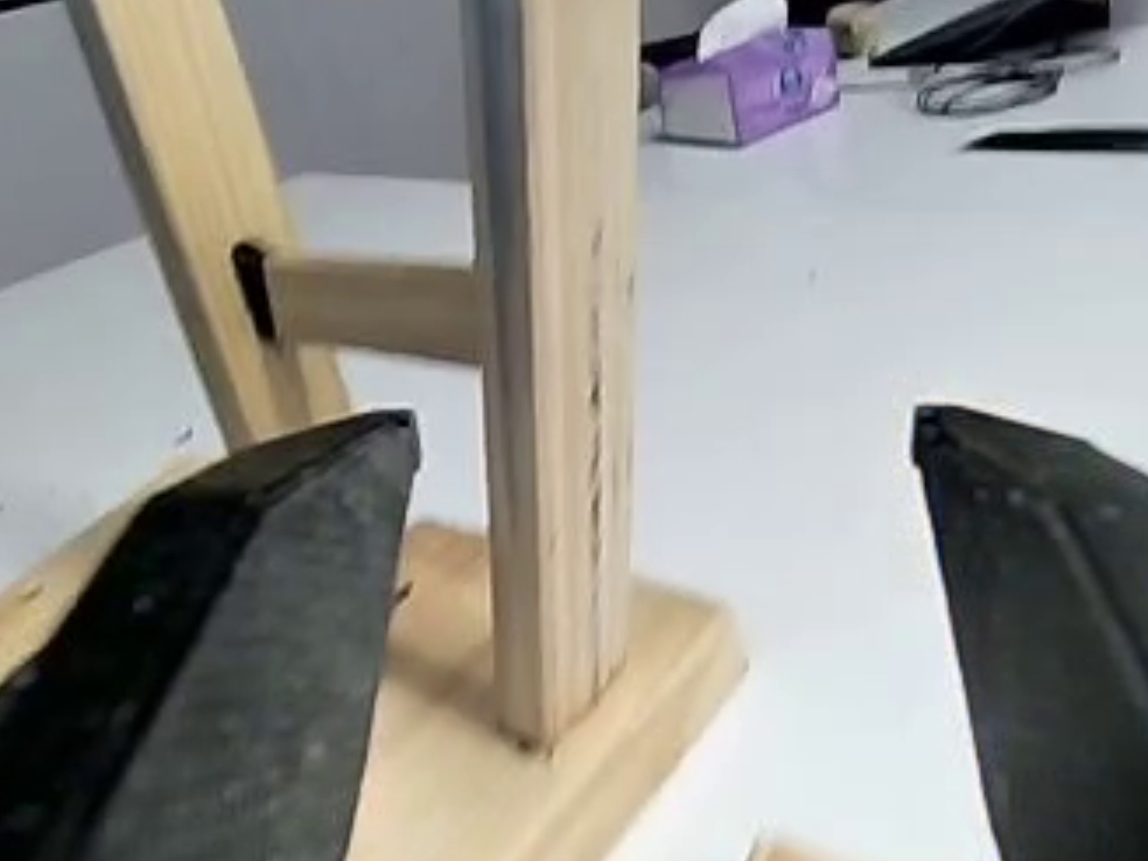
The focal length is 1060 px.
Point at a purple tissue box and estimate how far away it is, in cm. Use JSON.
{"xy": [740, 96], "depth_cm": 79.3}
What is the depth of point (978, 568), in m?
0.082
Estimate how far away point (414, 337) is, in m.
0.262
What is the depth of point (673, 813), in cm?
26.9
